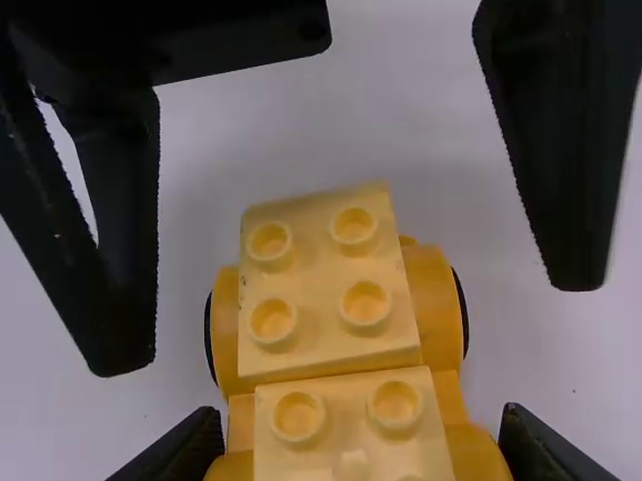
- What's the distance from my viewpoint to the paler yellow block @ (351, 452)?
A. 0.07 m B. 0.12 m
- A
